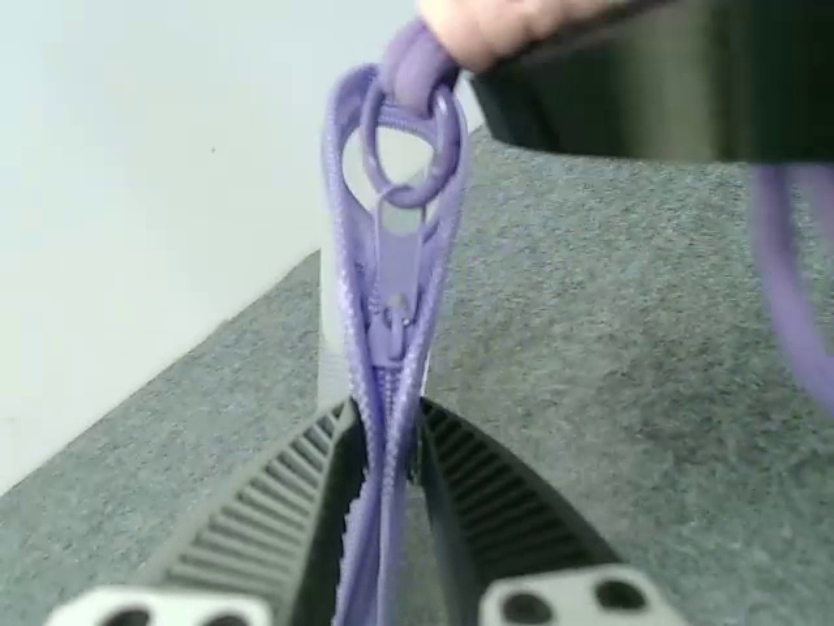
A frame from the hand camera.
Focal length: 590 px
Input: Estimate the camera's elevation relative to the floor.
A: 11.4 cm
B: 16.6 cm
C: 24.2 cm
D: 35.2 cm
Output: C
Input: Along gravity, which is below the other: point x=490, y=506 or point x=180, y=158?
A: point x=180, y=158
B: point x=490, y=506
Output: A
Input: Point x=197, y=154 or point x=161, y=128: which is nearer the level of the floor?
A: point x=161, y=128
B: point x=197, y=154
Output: B
